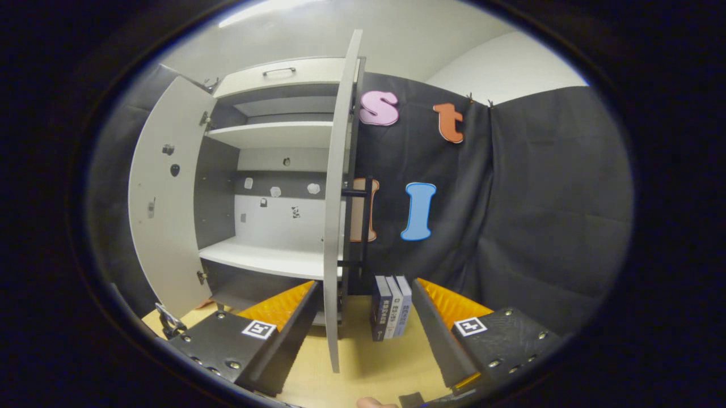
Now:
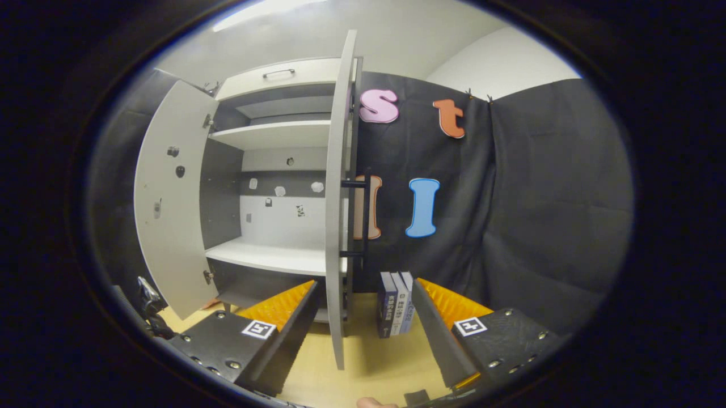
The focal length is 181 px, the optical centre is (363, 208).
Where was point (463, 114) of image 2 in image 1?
[462, 118]
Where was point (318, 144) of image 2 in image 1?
[316, 145]
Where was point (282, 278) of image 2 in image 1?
[276, 280]
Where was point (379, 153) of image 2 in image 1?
[378, 156]
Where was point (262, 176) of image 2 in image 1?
[258, 176]
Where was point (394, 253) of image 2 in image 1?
[389, 256]
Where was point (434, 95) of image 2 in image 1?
[435, 98]
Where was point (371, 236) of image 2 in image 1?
[368, 238]
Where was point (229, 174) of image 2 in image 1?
[224, 173]
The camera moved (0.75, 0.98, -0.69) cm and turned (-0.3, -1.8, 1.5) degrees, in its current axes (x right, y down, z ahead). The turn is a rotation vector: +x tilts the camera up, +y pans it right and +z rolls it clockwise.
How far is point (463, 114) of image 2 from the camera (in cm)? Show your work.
Match in image 1: (462, 118)
Lens distortion: too large to triangulate
Depth ≈ 79.8 cm
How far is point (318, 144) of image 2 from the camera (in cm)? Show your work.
Match in image 1: (316, 145)
Lens distortion: too large to triangulate
Depth ≈ 62.3 cm
